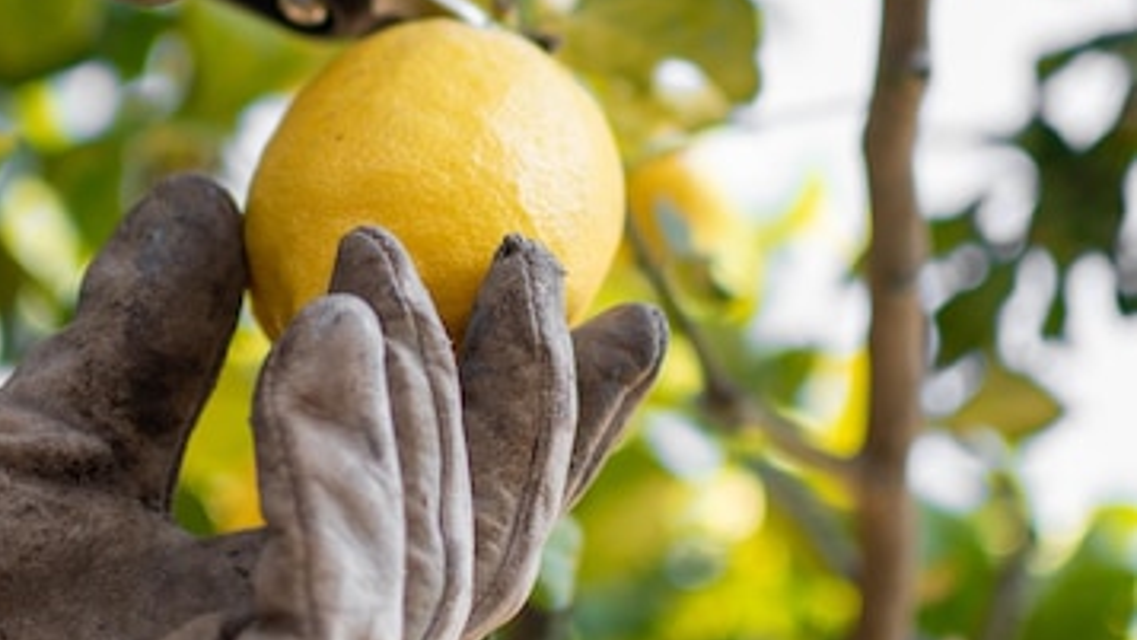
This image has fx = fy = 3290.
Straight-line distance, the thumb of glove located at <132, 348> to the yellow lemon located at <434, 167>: 65 mm.
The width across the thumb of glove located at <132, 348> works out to 28 mm.
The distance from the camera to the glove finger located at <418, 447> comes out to 537 mm.
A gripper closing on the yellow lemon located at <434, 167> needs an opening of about 67 mm.
